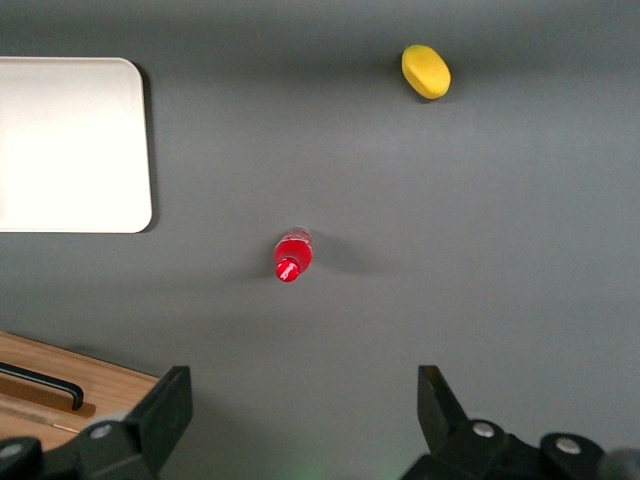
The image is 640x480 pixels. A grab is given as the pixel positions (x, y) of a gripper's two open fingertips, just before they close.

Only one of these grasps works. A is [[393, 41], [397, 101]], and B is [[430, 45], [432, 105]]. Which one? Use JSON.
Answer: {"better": "B", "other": "slips"}

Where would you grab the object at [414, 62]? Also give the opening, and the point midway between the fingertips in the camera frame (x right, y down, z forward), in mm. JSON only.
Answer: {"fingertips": [[424, 44], [432, 103]], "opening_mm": 86, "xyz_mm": [154, -247, 570]}

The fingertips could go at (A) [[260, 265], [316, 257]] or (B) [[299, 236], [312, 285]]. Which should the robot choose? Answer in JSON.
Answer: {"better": "A", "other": "slips"}

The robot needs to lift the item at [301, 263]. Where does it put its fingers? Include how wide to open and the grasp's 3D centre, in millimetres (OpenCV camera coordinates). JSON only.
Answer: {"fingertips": [[283, 237], [299, 291]], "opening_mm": 72, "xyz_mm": [-42, 31, 486]}

